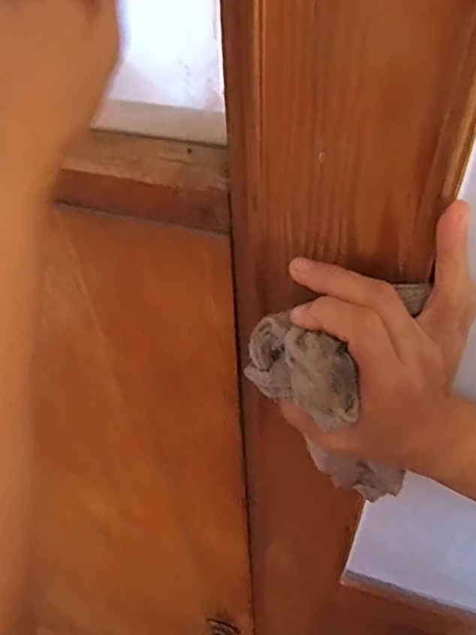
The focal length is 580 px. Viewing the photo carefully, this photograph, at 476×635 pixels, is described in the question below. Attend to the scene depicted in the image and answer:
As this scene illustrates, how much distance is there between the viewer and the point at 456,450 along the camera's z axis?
36.5cm

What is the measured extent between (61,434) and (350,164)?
0.506m

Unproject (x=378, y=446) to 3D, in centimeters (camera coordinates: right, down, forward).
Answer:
(8.8, 8.2, 35.9)

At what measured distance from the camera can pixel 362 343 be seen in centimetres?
31.2

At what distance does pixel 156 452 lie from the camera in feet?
2.126

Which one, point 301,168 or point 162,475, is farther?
point 162,475

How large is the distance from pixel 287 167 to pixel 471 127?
96 millimetres

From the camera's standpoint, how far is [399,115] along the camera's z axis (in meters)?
0.278

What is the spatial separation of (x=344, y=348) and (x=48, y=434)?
478mm

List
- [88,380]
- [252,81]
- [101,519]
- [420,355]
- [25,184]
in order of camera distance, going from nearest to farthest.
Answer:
[25,184] → [252,81] → [420,355] → [88,380] → [101,519]

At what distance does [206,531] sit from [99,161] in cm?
56.4

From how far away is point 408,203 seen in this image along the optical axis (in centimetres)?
30.8

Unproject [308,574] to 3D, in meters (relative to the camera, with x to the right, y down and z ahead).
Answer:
(0.091, 0.333, 0.725)

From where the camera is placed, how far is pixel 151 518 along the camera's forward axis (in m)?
0.803

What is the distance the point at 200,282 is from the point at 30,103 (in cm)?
19.5

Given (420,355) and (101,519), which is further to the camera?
(101,519)

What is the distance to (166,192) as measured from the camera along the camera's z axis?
37.1 cm

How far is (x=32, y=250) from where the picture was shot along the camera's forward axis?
0.266m

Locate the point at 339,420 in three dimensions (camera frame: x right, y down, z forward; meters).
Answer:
(0.059, 0.060, 0.332)

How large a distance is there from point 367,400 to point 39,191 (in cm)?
20.6

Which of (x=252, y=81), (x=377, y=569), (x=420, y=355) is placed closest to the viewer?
(x=252, y=81)

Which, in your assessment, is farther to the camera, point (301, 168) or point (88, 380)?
point (88, 380)

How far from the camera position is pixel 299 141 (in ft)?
1.019
